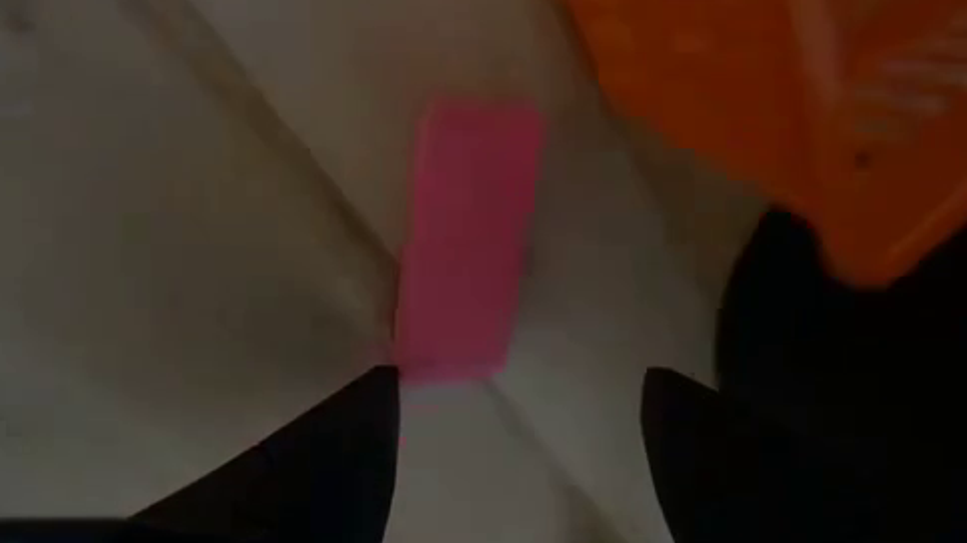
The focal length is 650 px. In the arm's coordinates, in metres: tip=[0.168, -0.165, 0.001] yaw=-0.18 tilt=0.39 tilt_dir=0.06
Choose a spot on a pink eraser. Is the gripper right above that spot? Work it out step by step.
Pink eraser: at (469, 235)
Where the gripper would land: (491, 366)
Gap right in the image ≈ -0.006 m
Gap up in the image ≈ 0.026 m
Image right, in the arm's axes = (cos(yaw), sin(yaw)) = (cos(-0.18), sin(-0.18)) = (0.984, -0.179)
Image up, in the arm's axes = (-sin(yaw), cos(yaw)) = (0.179, 0.984)
Move = gap right × image right + gap up × image up = -0.006 × (0.984, -0.179) + 0.026 × (0.179, 0.984) = (-0.001, 0.027) m
Goal = tip + move = (0.168, -0.165) + (-0.001, 0.027) = (0.167, -0.138) m
Length of the move = √((-0.001)² + 0.027²) = 0.027 m
Lined up (within 0.02 m)? 0.027 ≥ 0.02, so no
